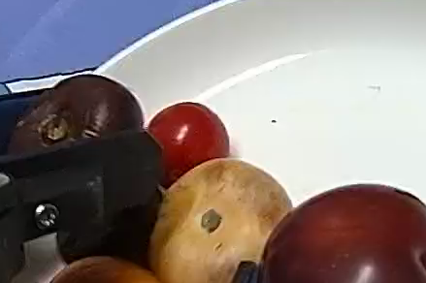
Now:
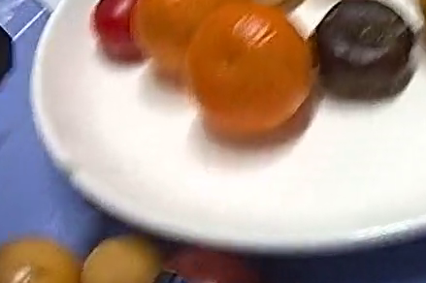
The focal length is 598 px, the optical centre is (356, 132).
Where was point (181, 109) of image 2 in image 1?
out of view
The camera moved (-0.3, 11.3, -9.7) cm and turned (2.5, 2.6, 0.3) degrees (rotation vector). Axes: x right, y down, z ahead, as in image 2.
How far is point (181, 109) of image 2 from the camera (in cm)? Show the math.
Match in image 1: out of view, so can't triangulate
Depth ≈ 23.7 cm
